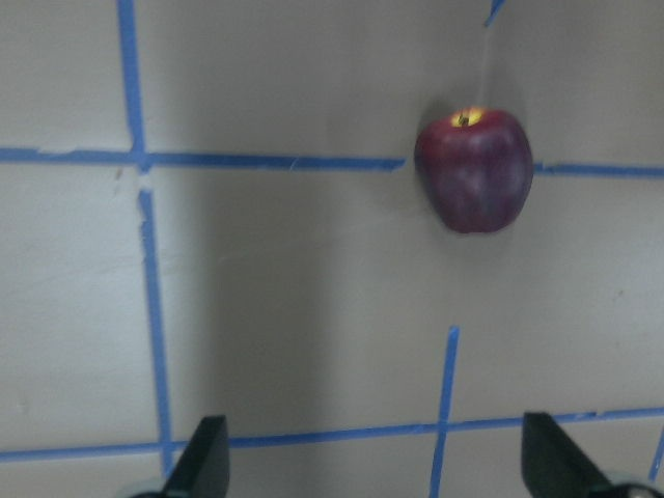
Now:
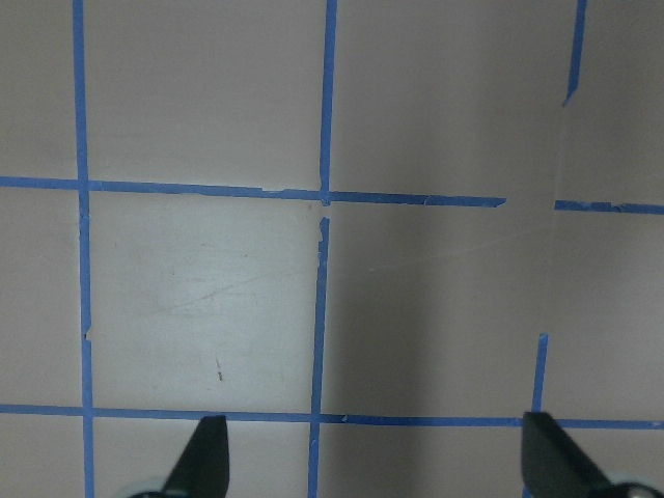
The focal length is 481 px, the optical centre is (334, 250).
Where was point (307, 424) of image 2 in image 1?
[155, 456]
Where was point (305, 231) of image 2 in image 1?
[119, 211]
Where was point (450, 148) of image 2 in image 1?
[326, 86]
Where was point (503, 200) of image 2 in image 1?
[401, 162]
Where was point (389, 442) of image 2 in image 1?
[262, 464]
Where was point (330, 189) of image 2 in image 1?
[147, 149]
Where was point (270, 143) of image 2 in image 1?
[43, 77]
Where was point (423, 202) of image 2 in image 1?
[291, 166]
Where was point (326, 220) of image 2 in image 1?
[147, 193]
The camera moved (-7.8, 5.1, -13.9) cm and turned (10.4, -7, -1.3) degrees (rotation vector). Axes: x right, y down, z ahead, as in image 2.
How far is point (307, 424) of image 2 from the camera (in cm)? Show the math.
Same point in image 1: (155, 456)
Lens distortion: small
With the camera's turn undone = (155, 456) rotated by (-10.4, 7, 1.3) degrees = (199, 554)
Shift in y = 554 − 424 = 130 px
Pixels from centre = 554 − 250 = 304 px
Depth = (focal length × move down − pixels from centre × move ahead) / shift = (481 × 5.1 − 304 × (-13.9)) / 130 = (2453.1 − (-4225.6)) / 130 = 6678.7 / 130 = 51.4 cm
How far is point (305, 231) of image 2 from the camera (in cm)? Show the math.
Same point in image 1: (119, 211)
Lens distortion: small
With the camera's turn undone = (119, 211) rotated by (-10.4, 7, 1.3) degrees = (186, 294)
Shift in x = 186 − 305 = -119 px
Pixels from centre = 186 − 334 = -148 px
Depth = (focal length × move right − pixels from centre × move ahead) / shift = (481 × (-7.8) − (-148) × (-13.9)) / (-119) = (-3751.8 − 2057.2) / (-119) = -5809 / (-119) = 48.8 cm
